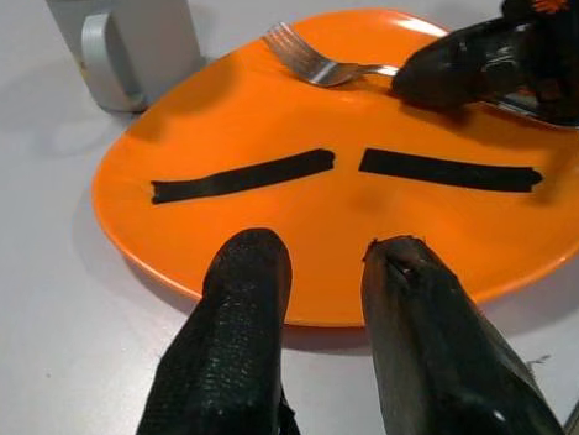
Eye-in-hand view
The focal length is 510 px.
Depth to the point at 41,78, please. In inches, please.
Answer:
approx. 14.2 inches
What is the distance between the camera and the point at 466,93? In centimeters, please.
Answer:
approx. 24.0 centimeters
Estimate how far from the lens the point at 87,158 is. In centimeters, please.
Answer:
approx. 29.0 centimeters
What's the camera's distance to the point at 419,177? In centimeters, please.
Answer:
approx. 23.9 centimeters
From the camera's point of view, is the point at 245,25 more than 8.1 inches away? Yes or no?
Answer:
yes
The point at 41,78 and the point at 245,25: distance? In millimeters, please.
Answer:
approx. 154 millimeters
